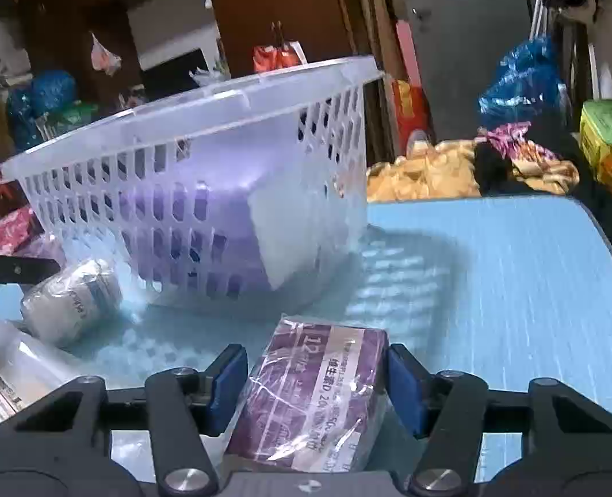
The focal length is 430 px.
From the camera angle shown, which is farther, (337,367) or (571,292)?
(571,292)

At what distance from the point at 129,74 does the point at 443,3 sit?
2.473 meters

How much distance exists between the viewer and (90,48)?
275.6 cm

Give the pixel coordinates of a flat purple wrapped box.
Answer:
(316, 397)

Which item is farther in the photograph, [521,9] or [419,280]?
[521,9]

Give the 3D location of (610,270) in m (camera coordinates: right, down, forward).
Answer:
(0.183, 0.013, 0.211)

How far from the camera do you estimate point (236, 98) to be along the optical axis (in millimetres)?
177

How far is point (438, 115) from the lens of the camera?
2532mm

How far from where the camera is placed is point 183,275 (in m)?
0.257

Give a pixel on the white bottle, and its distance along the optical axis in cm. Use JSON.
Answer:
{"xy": [74, 299], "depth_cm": 26.4}

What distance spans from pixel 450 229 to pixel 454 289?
79mm

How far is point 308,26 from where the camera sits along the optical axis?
224.5 cm

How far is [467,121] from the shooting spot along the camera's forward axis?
2.494 metres

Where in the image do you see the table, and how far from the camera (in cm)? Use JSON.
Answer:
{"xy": [523, 305], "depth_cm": 20.6}

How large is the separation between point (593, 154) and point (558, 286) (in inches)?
36.66

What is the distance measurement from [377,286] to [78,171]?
8.05 inches

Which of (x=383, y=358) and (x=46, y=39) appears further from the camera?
(x=46, y=39)

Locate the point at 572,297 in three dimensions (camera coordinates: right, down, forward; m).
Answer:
(0.145, 0.026, 0.200)

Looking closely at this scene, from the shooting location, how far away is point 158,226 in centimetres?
24.3

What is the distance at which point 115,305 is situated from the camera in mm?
292
